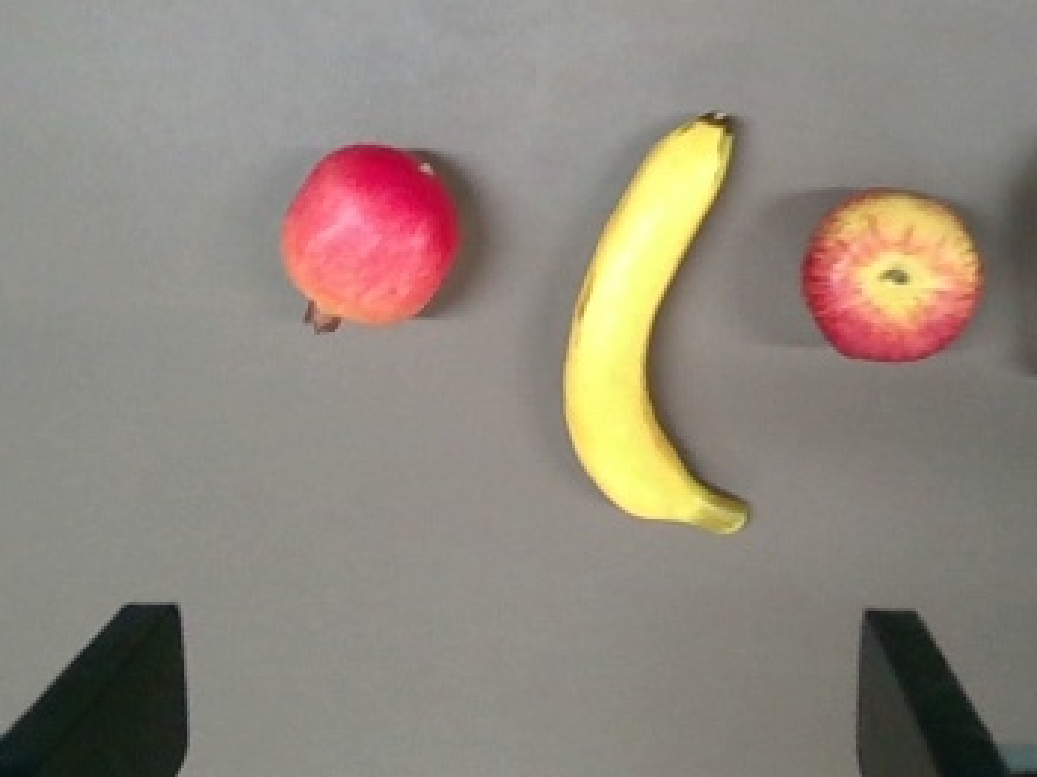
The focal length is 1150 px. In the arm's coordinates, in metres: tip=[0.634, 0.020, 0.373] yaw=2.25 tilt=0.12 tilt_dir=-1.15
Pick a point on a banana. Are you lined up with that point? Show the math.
Banana: at (626, 452)
Going straight down, the gripper lands at: (667, 320)
Error right in the image ~ -0.017 m
Error up in the image ~ -0.054 m
Image right, in the arm's axes = (cos(yaw), sin(yaw)) = (cos(2.25), sin(2.25)) = (-0.628, 0.778)
Image up, in the arm's axes = (-sin(yaw), cos(yaw)) = (-0.778, -0.628)
Move = error right * image right + error up * image up = -0.017 * (-0.628, 0.778) + (-0.054) * (-0.778, -0.628) = (0.053, 0.021) m
Target = tip + move = (0.634, 0.020) + (0.053, 0.021) = (0.687, 0.041) m
Length of the move = sqrt(0.053**2 + 0.021**2) = 0.057 m
Lined up (within 0.02 m)? 0.057 >= 0.02, so no
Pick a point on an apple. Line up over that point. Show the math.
Apple: at (890, 268)
Going straight down, the gripper lands at: (667, 320)
Error right in the image ~ 0.094 m
Error up in the image ~ 0.030 m
Image right, in the arm's axes = (cos(yaw), sin(yaw)) = (cos(2.25), sin(2.25)) = (-0.628, 0.778)
Image up, in the arm's axes = (-sin(yaw), cos(yaw)) = (-0.778, -0.628)
Move = error right * image right + error up * image up = 0.094 * (-0.628, 0.778) + 0.030 * (-0.778, -0.628) = (-0.082, 0.054) m
Target = tip + move = (0.634, 0.020) + (-0.082, 0.054) = (0.552, 0.074) m
Length of the move = sqrt((-0.082)**2 + 0.054**2) = 0.098 m
Lined up before moving (within 0.02 m)? 0.098 >= 0.02, so no
